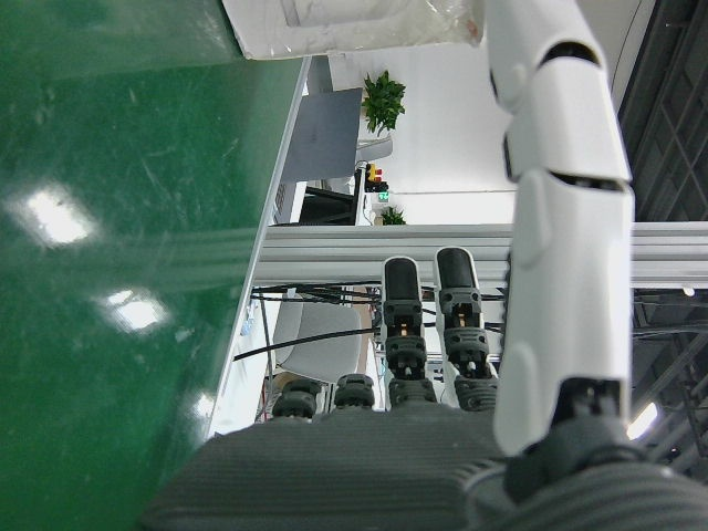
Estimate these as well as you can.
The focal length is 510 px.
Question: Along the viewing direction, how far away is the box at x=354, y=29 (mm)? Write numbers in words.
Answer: Two hundred ninety-five millimetres

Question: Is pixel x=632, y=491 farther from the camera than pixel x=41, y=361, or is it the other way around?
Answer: Pixel x=41, y=361

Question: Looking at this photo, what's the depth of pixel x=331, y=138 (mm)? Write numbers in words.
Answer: One thousand two hundred forty-eight millimetres

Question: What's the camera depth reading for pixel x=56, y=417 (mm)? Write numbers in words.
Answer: One hundred sixty millimetres

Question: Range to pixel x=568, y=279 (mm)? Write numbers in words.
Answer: Seventy-three millimetres

